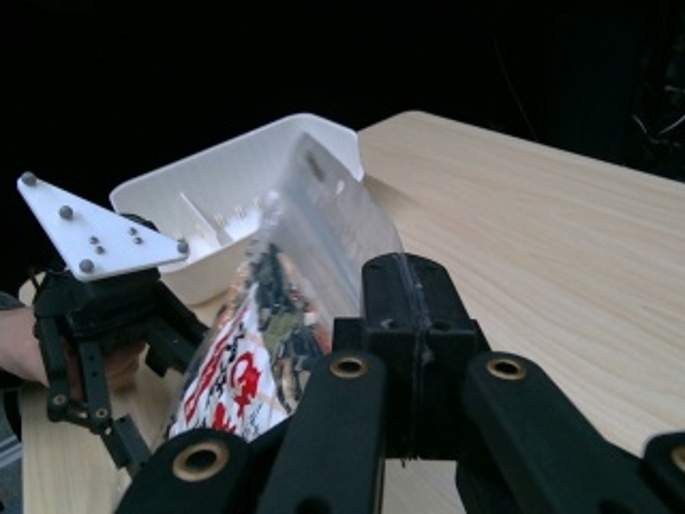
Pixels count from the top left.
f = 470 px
1. Determine whether the tray located at x=221, y=183 is located at a distance greater than 0.24 m from the camera. (yes/no)
Yes
2. Please tell me whether pixel x=602, y=67 or pixel x=628, y=431 is farther from the camera.
pixel x=602, y=67
3. Compute the depth of pixel x=493, y=176 in camera coordinates. I need it in meters. Roughly is fine. Just the number.
0.53
4. How far back from the lens is pixel x=623, y=225? I need it in meters. Roughly is fine. Just the number.
0.41
5. Work out how far pixel x=245, y=150 is from the camera's viewpoint. I need it in meters. Roughly is fine. Just the number.
0.54
